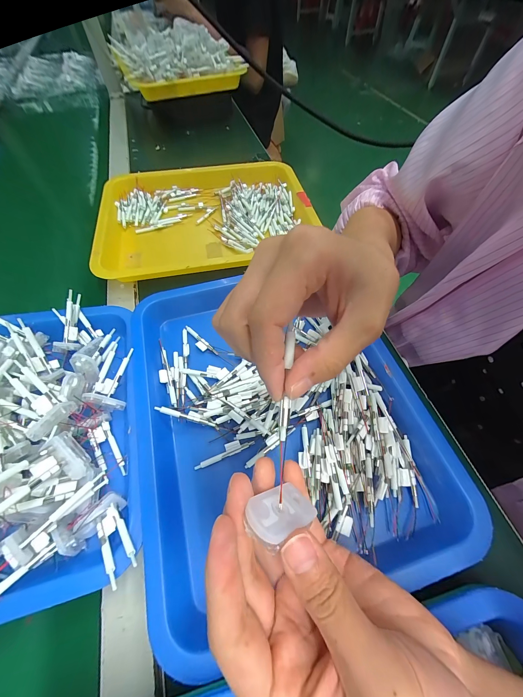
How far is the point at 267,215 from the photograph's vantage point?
0.43 metres

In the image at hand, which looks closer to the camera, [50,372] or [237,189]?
[50,372]

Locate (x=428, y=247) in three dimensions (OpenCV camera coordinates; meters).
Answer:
(0.173, -0.104, 0.267)

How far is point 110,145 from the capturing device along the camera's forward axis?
0.58 m

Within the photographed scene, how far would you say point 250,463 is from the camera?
245 millimetres

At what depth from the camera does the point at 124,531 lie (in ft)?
0.65

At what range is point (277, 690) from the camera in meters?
0.10

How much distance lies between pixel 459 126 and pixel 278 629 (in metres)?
0.33

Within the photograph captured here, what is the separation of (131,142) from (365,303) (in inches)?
28.68

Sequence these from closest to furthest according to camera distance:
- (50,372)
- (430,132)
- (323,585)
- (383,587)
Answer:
(323,585)
(383,587)
(430,132)
(50,372)

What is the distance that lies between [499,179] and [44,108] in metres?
1.19

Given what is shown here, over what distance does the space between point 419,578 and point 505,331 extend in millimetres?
191

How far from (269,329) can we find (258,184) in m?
0.46

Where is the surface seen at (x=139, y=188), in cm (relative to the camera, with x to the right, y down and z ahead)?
(-21.5, -28.2, 45.4)

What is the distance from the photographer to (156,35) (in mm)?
572

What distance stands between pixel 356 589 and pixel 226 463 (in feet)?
0.47

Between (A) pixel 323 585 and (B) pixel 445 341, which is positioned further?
(B) pixel 445 341

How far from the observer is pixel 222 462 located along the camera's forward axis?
24.6 centimetres

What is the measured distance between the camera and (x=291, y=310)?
11.3cm

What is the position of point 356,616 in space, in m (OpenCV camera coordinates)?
(0.036, 0.100, 0.096)

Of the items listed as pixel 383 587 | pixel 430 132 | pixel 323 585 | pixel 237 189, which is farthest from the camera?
pixel 237 189

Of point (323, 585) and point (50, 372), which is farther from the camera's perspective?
point (50, 372)

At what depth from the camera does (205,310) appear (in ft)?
1.11
